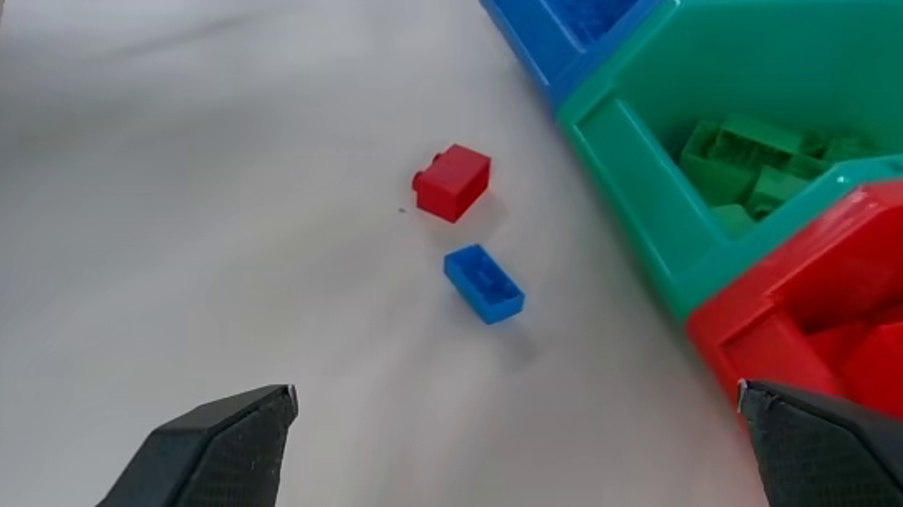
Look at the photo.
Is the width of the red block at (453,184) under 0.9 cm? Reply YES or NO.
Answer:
NO.
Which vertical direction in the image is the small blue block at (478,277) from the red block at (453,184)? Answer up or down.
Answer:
Down.
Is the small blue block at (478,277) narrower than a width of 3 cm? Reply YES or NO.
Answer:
YES.
